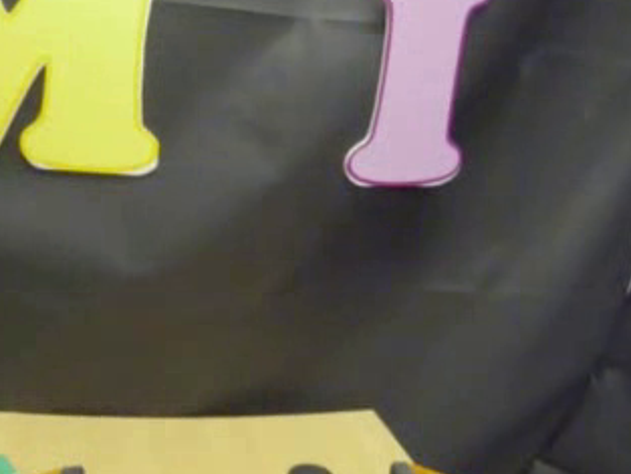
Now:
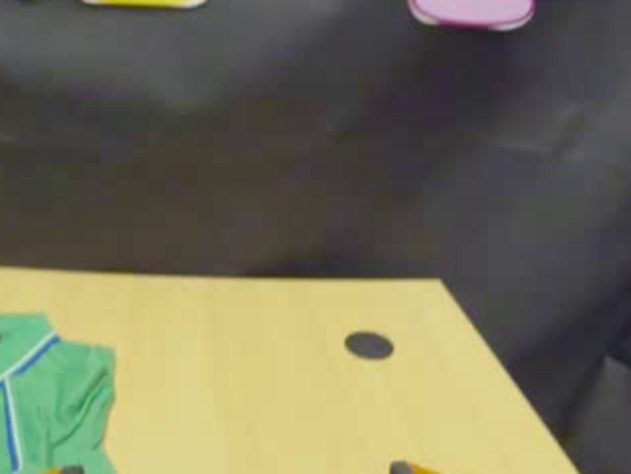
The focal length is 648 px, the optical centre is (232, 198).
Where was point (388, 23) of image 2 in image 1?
[323, 187]
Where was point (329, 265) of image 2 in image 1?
[269, 403]
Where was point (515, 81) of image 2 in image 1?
[442, 229]
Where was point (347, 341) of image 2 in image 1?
out of view
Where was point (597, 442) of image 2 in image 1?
out of view
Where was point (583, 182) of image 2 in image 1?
[506, 314]
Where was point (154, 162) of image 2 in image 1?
[102, 317]
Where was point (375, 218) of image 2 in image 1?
[311, 360]
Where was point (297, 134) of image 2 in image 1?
[237, 289]
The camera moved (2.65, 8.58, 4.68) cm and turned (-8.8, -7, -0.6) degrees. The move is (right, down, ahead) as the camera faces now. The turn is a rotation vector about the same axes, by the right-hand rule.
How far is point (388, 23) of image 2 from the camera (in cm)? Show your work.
Same point in image 1: (323, 187)
Lens distortion: too large to triangulate
Depth: about 66.2 cm
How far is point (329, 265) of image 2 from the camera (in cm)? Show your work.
Same point in image 1: (269, 403)
Lens distortion: too large to triangulate
Depth: about 80.1 cm
